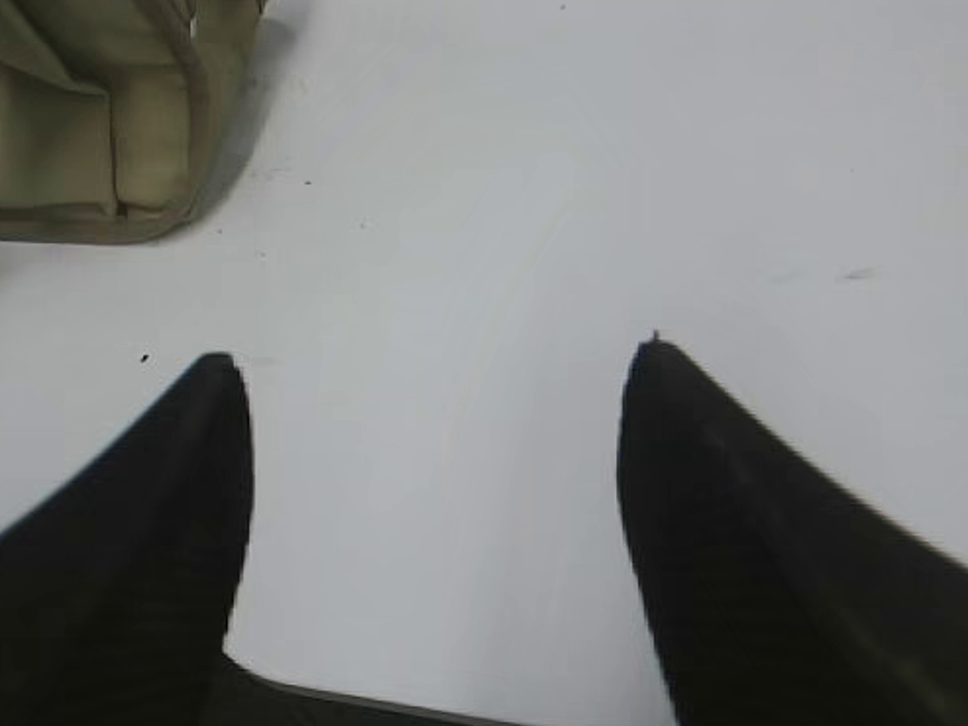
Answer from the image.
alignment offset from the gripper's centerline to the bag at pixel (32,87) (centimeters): left: 15.8 and down: 3.7
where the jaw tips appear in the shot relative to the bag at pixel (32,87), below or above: below
